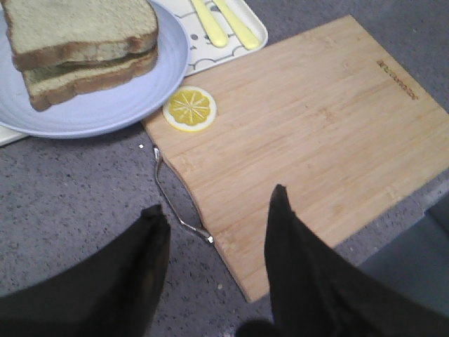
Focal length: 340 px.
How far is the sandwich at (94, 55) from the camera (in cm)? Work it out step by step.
True size ~ 13.4 cm
Edge pixels: (12, 55), (156, 55)
Size in the image = 156 - 12 = 144 px
Distance = focal length * true size / size in the image = 340 * 13.4 / 144 = 31.6 cm
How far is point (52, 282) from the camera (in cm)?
7.2
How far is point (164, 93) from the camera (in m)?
0.343
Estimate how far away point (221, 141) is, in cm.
35.7
